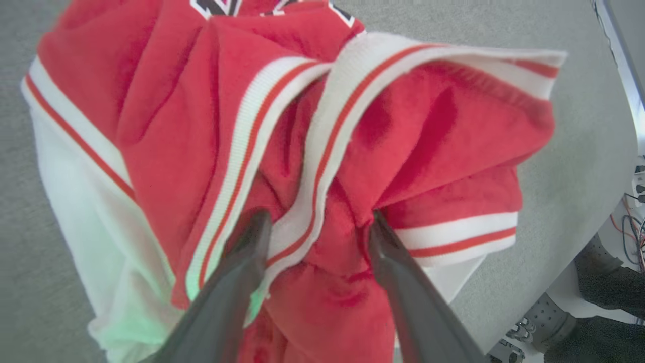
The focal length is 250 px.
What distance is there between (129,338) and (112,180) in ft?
0.23

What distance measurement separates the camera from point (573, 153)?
0.28 meters

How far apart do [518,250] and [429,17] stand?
0.23m

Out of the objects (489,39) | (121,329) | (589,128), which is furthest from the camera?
(589,128)

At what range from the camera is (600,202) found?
0.975ft

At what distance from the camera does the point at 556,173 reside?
0.26 meters

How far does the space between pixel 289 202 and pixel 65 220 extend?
0.367ft

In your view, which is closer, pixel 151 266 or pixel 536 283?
pixel 151 266

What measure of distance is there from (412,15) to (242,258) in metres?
0.23

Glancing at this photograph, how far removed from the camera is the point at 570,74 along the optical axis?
0.28 m

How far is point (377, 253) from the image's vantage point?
82 millimetres

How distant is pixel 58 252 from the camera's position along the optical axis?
110 millimetres

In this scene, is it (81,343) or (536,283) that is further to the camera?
(536,283)

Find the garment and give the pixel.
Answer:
[429,115]

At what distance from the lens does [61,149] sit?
0.352 ft

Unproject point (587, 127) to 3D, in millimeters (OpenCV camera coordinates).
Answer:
(325, -81, 291)

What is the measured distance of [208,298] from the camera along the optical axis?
6.6 centimetres

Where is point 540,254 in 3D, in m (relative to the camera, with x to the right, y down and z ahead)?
(0.218, 0.063, 0.244)
